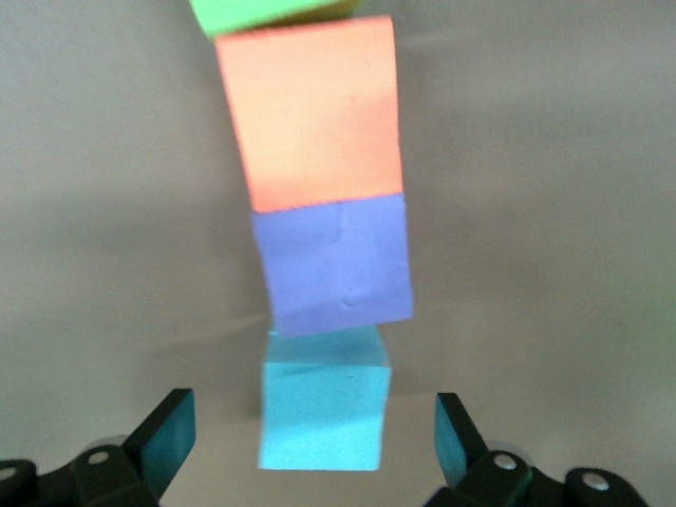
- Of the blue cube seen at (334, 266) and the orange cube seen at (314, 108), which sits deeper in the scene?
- The blue cube.
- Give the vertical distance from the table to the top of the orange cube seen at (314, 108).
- About 6.0cm.
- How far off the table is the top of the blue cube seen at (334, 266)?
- About 5.7cm.
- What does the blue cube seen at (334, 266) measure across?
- About 6.0cm.
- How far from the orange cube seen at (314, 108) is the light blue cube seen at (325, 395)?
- About 12.6cm.
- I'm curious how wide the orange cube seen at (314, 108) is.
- About 5.8cm.
